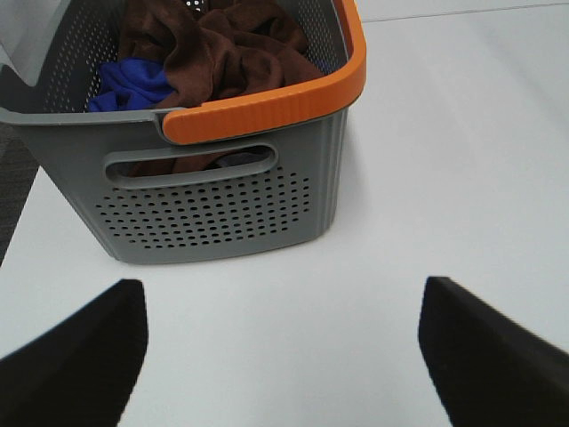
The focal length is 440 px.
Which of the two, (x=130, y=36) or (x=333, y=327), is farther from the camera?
(x=130, y=36)

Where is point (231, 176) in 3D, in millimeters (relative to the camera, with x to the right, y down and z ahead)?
(-38, -13, 324)

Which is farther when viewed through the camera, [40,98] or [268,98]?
[40,98]

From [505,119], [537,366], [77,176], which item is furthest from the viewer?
[505,119]

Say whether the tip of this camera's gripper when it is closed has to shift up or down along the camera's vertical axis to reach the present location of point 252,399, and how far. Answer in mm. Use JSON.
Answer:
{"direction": "down", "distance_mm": 126}

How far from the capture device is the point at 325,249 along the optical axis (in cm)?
42.4

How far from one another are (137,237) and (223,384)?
0.141 meters

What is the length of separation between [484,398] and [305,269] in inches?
12.70

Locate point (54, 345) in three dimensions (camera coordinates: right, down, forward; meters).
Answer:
(-0.043, 0.028, 0.083)

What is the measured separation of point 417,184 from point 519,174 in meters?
0.109

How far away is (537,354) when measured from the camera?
0.080 m

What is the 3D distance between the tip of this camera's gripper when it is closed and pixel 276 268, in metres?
0.294

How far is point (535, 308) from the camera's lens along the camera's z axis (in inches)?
14.75

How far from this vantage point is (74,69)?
44.3 cm

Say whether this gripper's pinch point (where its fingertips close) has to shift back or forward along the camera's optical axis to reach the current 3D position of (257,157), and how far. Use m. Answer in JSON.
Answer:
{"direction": "forward", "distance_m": 0.208}

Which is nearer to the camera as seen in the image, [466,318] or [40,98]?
[466,318]

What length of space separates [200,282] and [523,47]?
554 millimetres

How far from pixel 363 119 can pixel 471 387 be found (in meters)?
0.474

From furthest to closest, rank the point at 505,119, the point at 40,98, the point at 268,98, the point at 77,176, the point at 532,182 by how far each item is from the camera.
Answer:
the point at 505,119 > the point at 532,182 > the point at 40,98 > the point at 77,176 > the point at 268,98

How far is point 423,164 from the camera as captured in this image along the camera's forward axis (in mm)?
490

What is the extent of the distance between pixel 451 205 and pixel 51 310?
0.394 metres

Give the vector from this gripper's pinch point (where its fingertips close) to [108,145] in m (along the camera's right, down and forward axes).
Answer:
(-0.115, -0.064, 0.170)

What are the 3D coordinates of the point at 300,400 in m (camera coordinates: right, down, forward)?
(0.013, 0.157, 0.336)

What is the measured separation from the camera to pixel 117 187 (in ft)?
1.045

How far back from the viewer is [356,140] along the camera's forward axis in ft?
1.709

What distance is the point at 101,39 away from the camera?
20.54 inches

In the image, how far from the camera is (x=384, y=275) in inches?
15.81
